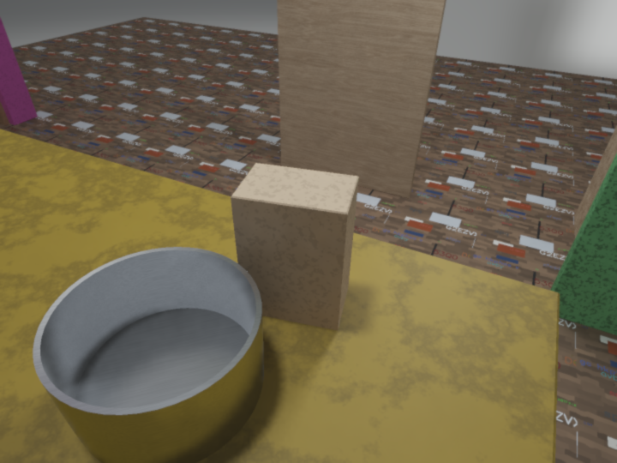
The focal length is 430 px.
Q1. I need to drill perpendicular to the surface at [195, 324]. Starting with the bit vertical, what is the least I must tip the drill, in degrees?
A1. 0°

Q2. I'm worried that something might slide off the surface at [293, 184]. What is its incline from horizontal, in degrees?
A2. 0°

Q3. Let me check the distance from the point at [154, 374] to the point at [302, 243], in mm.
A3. 119 millimeters

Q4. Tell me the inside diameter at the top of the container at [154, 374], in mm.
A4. 109 millimeters

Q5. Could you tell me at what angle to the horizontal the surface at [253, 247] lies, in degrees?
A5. 90°

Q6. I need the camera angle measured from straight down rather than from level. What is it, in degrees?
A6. 53°

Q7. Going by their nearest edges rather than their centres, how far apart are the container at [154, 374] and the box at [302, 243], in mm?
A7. 9 millimeters

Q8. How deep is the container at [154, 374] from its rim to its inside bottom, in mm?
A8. 51 millimeters

